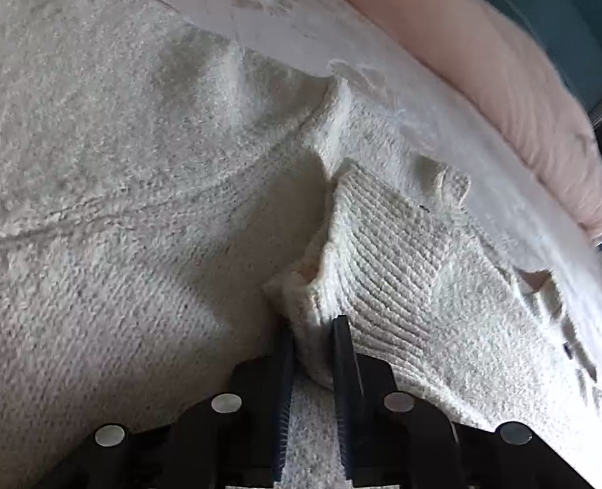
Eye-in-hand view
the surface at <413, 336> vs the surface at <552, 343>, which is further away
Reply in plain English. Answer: The surface at <552, 343>.
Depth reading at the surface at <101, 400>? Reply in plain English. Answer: The camera is 2.6 in from the surface at <101, 400>.
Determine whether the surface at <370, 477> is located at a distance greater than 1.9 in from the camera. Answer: Yes
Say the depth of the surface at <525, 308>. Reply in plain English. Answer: Close to 9.2 in.
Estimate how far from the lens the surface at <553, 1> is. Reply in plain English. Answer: It's 44.1 in away.
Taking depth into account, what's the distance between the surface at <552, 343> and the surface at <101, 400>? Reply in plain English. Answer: approx 11.7 in
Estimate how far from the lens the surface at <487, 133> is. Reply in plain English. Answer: 21.7 in from the camera.
